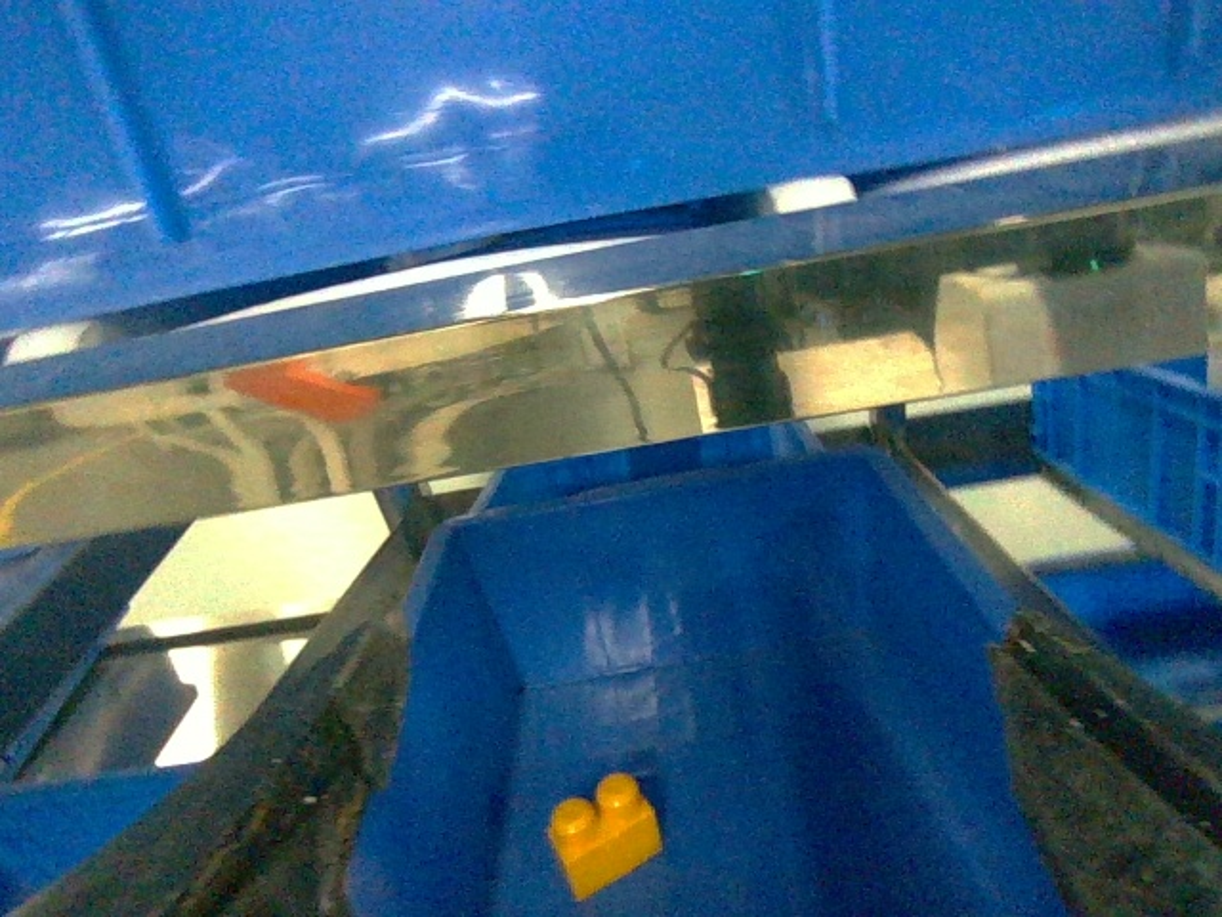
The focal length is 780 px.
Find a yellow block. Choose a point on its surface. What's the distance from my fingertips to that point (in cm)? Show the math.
Where the fingertips would meet: pixel (690, 650), depth ≈ 10.0 cm
Yellow block: pixel (606, 833), depth ≈ 47.1 cm
Ahead = object depth − fingertip depth = 47.1 − 10.0 = 37.1 cm
Right of the fingertips ≈ -1.9 cm
Down from the fingertips ≈ 19.7 cm
Straight-line distance = √(ahead² + right² + down²) = √(37.1² + (-1.9)² + 19.7²) = 42.0 cm
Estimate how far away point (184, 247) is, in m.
0.188
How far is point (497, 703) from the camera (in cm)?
61.2
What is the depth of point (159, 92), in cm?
17.1
